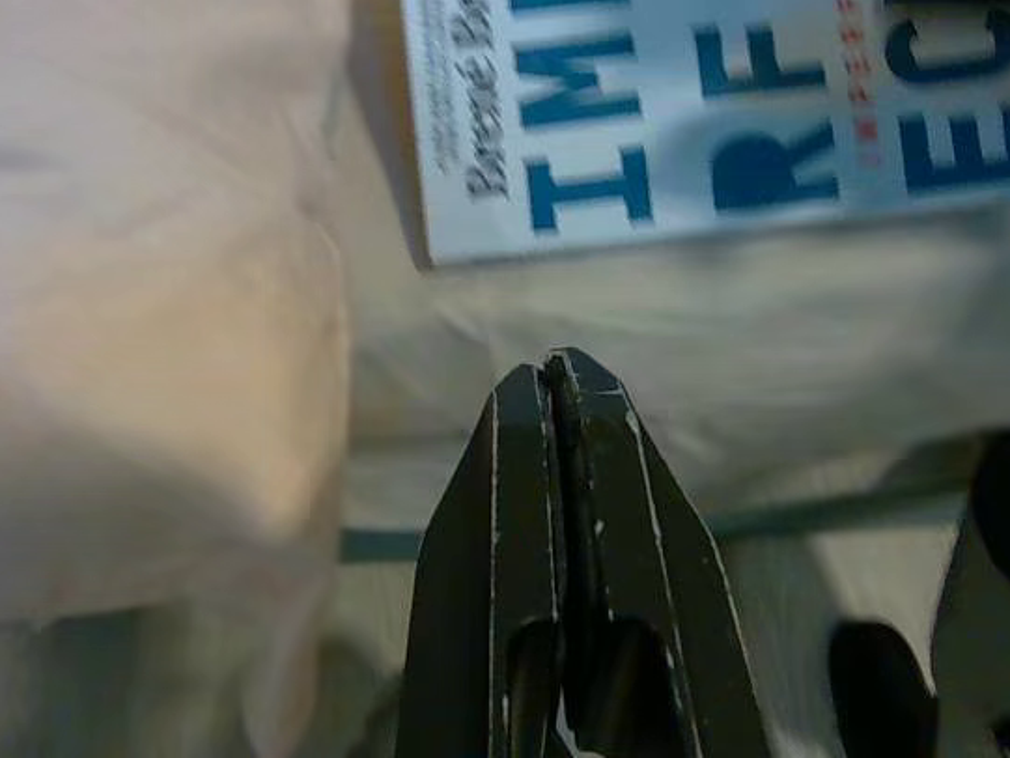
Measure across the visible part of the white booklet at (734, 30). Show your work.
True size ≈ 17.8 cm
Edge pixels: (409, 63), (981, 5)
Apparent size = √((981 − 409)² + (63 − 5)²) = 575 px
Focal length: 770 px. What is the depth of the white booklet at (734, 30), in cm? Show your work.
Depth = focal length × true size ÷ apparent size = 770 × 17.8 ÷ 575 = 23.8 cm
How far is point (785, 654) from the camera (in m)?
0.614
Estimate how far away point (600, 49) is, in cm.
24.5
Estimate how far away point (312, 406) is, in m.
0.176
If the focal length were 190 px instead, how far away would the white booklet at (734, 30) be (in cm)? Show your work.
Depth = focal length × true size ÷ apparent size = 190 × 17.8 ÷ 575 = 5.9 cm
